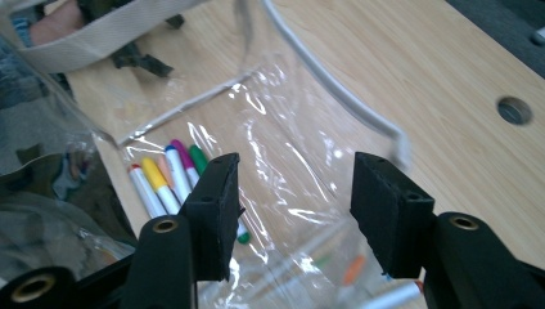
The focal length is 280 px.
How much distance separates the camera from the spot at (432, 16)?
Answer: 46.9 cm
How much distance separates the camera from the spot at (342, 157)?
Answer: 35.9 cm
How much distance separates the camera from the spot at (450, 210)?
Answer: 33.6 cm
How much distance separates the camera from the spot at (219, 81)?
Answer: 40.1 cm
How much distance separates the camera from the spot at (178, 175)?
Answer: 32.1 cm
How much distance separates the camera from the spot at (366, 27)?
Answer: 45.4 cm
